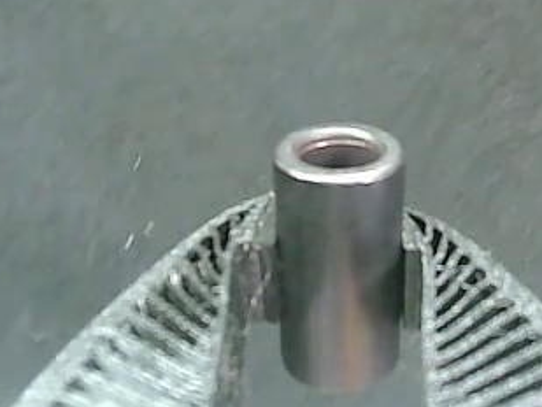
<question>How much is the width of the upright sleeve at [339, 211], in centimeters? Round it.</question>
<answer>2 centimeters</answer>
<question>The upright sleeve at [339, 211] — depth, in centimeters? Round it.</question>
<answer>11 centimeters</answer>
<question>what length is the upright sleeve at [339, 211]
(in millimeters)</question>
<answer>41 millimeters</answer>
